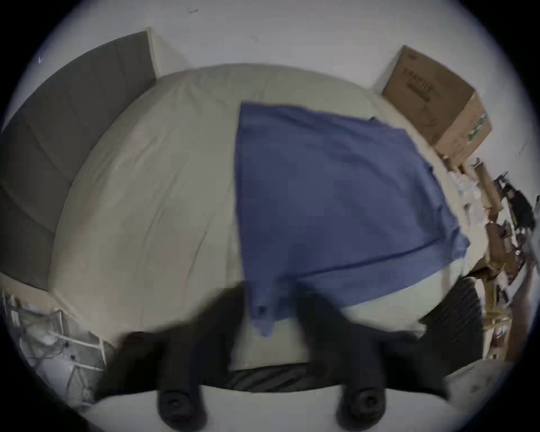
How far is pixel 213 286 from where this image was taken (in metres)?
0.178

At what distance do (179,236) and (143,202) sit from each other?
10.3 cm

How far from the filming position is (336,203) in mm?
222

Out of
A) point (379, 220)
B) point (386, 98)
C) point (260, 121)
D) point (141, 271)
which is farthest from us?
point (386, 98)

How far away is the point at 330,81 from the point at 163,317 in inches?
36.90

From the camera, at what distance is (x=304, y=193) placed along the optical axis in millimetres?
222

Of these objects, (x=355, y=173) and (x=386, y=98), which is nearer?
(x=355, y=173)

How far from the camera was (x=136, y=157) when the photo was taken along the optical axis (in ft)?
0.835

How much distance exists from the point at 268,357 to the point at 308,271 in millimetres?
123

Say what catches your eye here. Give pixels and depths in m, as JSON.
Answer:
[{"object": "shirt", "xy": [263, 315], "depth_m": 0.166}]

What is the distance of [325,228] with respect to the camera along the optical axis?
0.661 feet

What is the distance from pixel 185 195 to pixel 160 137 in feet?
0.665

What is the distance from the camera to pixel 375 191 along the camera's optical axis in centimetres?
24.9

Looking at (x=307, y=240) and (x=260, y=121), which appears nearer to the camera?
(x=307, y=240)

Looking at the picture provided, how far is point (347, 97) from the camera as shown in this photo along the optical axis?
0.454 metres

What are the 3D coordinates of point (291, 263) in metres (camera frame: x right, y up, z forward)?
(0.024, -0.054, 0.178)

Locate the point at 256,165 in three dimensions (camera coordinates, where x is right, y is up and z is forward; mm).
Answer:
(-23, 83, 250)

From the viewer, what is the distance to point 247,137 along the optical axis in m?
0.279
